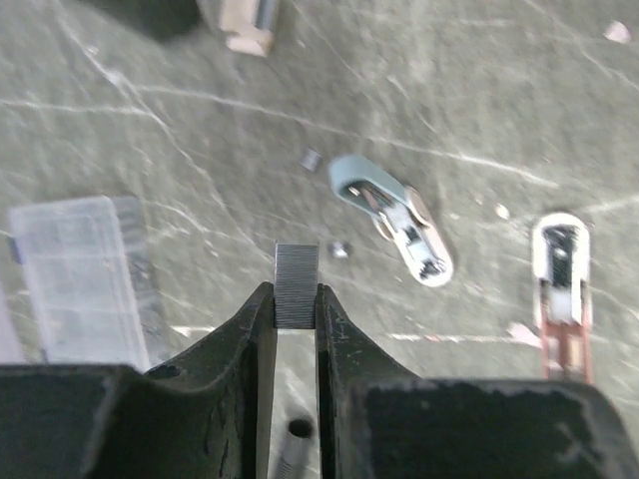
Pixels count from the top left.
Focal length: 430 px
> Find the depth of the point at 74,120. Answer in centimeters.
Looks like 40.2 centimeters.
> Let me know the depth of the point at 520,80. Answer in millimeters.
It's 244 millimeters away.
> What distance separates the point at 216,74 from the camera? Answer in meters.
The camera is 0.327 meters from the point at 216,74.
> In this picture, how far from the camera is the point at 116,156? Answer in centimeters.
The depth is 39.0 centimeters.
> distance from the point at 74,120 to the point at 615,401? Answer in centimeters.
Somewhere around 48.4 centimeters.
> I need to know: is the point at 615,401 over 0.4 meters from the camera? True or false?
false
